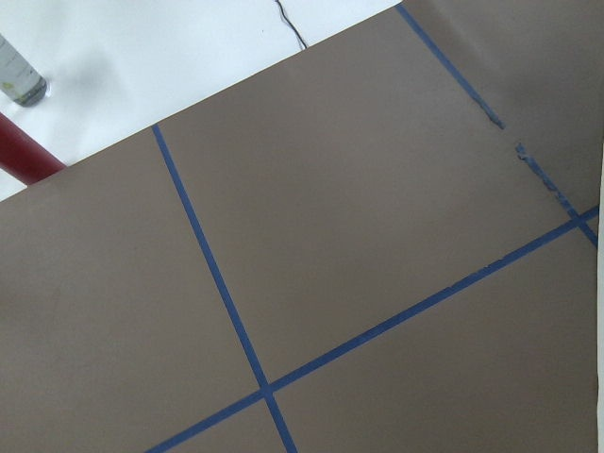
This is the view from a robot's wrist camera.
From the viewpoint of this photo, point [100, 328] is 53.1cm away.
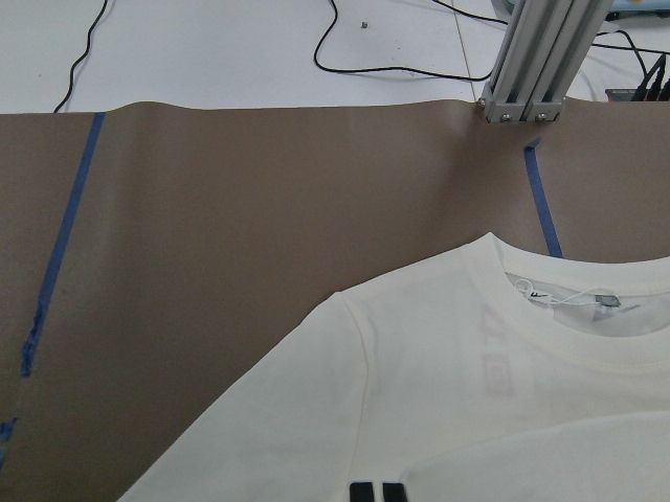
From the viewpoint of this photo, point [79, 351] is 34.8cm away.
